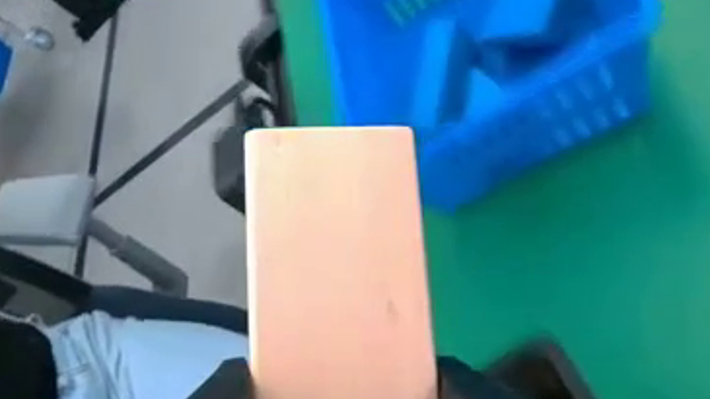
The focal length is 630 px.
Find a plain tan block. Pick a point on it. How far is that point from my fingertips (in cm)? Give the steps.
Where the fingertips would meet: at (330, 382), depth ~ 10.9 cm
Plain tan block: at (343, 362), depth ~ 9.2 cm
Forward = object depth - fingertip depth = 9.2 - 10.9 = -1.7 cm
Right of the fingertips ~ 0.0 cm
Down from the fingertips ~ -0.6 cm
Straight-line distance = sqrt(forward**2 + right**2 + down**2) = sqrt((-1.7)**2 + 0.0**2 + (-0.6)**2) = 1.8 cm
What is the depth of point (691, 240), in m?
0.212
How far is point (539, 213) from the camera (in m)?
0.254
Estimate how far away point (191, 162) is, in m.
2.093
